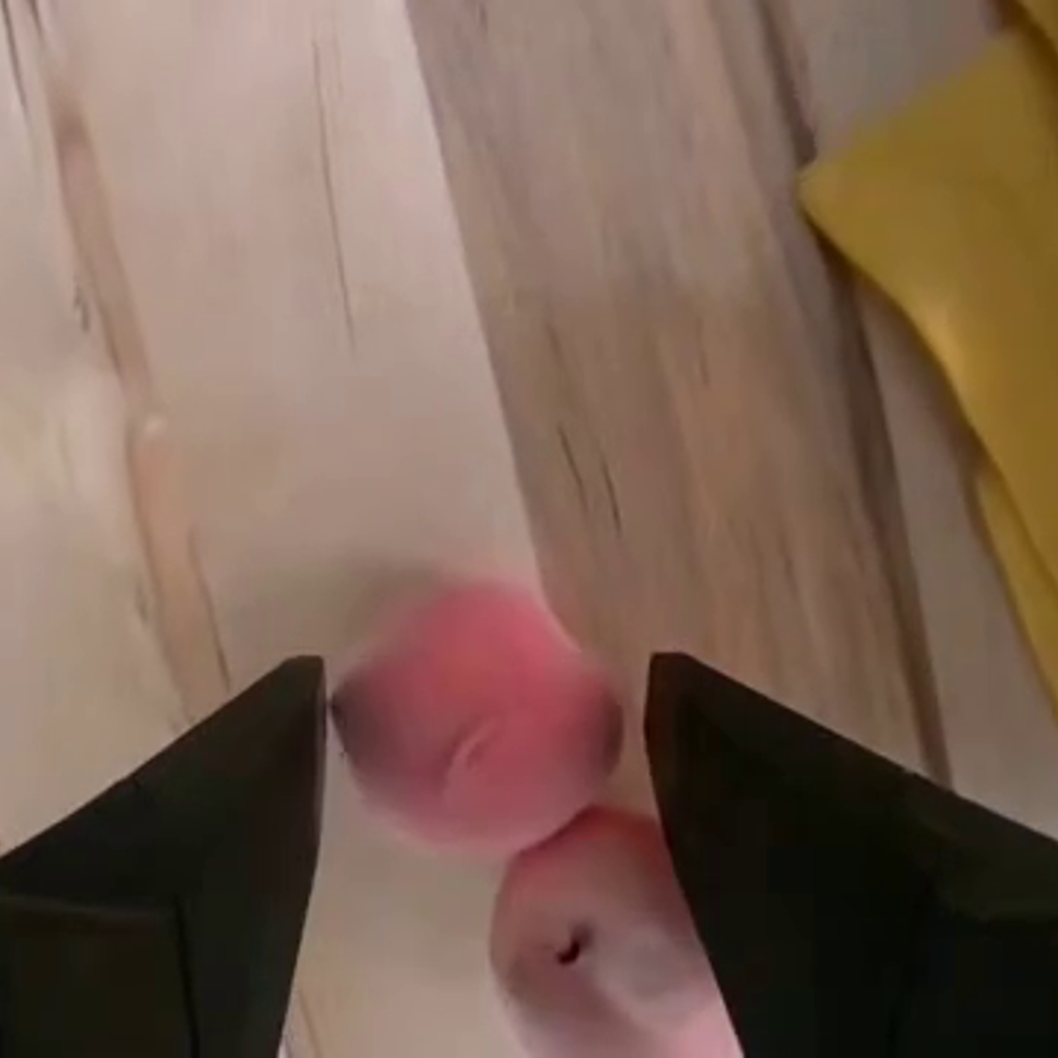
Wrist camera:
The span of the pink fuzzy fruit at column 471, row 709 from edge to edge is 3.1 cm.
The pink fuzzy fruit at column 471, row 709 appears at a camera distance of 11.2 cm.
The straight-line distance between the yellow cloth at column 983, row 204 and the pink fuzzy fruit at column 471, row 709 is 7.8 cm.
